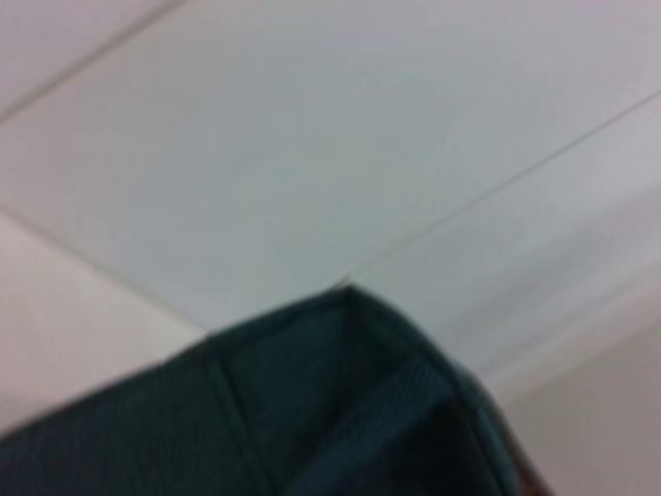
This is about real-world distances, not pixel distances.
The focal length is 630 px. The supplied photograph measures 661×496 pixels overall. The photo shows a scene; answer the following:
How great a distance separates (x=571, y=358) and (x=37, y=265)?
4.067 ft

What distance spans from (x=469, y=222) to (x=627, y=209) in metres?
0.282

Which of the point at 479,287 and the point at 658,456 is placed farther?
the point at 658,456

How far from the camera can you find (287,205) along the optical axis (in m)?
0.497

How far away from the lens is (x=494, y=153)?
1.849 feet

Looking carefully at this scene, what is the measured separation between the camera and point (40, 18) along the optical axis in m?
0.303

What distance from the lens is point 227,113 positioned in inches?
15.65

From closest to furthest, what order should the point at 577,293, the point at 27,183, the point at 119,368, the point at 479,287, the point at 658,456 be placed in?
the point at 27,183 < the point at 119,368 < the point at 479,287 < the point at 577,293 < the point at 658,456

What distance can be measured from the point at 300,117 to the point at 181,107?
0.084 m

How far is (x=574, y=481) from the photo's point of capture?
1465 millimetres

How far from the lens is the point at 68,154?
37.3 cm

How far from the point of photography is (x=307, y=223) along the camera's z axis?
529 millimetres

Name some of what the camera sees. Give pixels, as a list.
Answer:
- bag (341, 414)

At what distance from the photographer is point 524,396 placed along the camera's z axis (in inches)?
58.66

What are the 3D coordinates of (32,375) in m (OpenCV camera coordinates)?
(-0.161, 0.069, 0.351)

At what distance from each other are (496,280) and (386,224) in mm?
284

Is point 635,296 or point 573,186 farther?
point 635,296

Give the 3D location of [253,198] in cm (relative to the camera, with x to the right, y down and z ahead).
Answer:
(-5.3, -3.9, 47.4)
